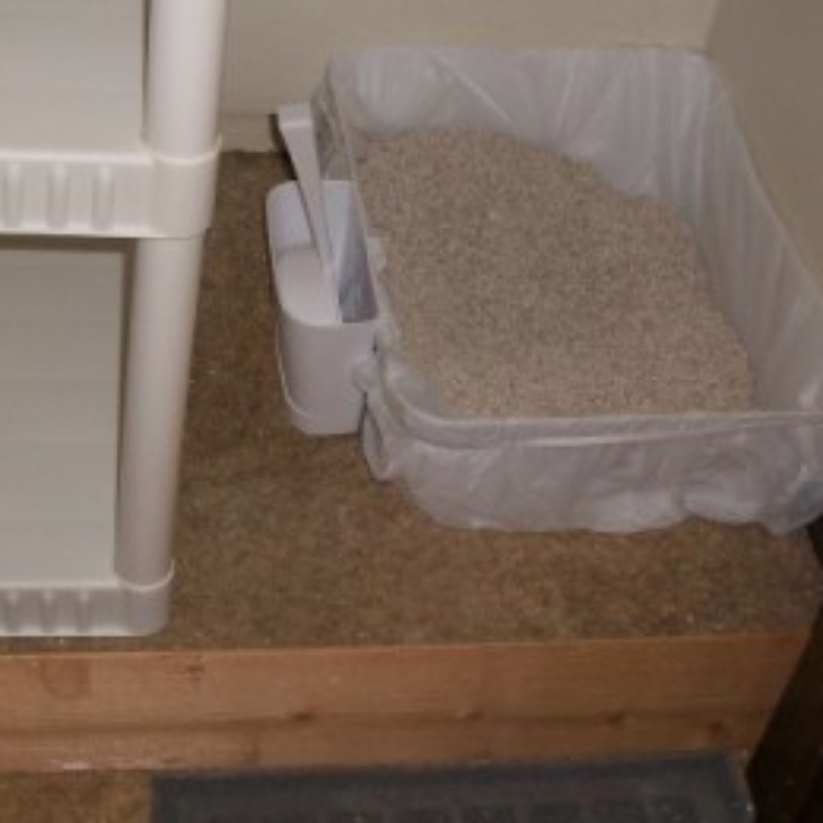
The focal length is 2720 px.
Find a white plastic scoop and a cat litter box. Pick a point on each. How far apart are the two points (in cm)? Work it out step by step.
White plastic scoop: pixel (311, 194), depth: about 217.1 cm
Cat litter box: pixel (580, 447), depth: about 207.2 cm
Offset in the image plane: about 28.6 cm
Depth offset = 217.1 - 207.2 = 9.9 cm
Total distance = sqrt(offset in the image plane^2 + depth offset^2) = sqrt(28.6^2 + 9.9^2) = 30.3 cm
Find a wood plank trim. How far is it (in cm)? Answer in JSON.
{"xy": [229, 710], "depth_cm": 207.9}
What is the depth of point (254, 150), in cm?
246.6
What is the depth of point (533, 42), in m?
2.432
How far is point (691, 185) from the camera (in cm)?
237.6
